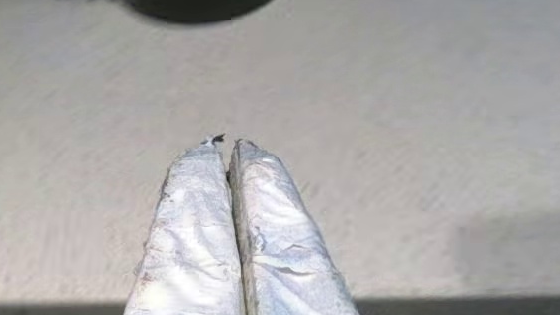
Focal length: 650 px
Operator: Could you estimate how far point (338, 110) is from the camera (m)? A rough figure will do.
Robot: 0.41
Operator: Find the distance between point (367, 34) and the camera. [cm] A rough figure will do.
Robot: 46
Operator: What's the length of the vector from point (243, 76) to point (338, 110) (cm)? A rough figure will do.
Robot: 7
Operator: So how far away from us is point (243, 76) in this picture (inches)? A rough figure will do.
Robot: 17
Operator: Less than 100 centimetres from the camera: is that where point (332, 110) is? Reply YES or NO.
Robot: YES
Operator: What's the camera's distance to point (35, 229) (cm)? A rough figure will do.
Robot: 36
